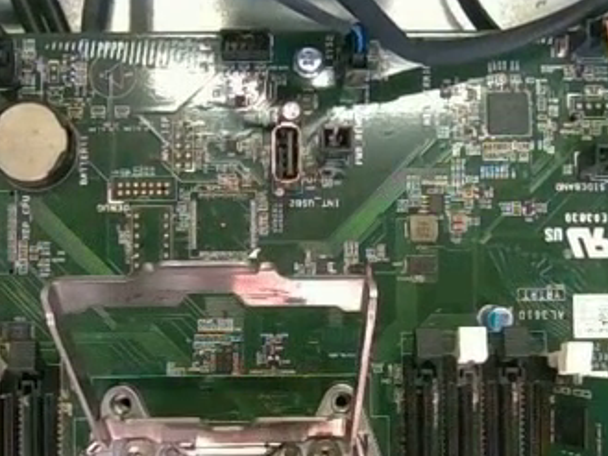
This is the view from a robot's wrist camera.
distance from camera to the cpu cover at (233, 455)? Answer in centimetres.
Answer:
17.5 cm.
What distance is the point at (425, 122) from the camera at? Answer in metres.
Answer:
0.195 m.
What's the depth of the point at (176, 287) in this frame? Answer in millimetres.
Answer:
186 mm.
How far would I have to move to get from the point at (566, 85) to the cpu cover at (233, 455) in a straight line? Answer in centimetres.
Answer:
12.8 cm.
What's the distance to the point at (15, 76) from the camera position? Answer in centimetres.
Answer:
19.3 cm.
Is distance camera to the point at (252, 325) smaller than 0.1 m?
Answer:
No.
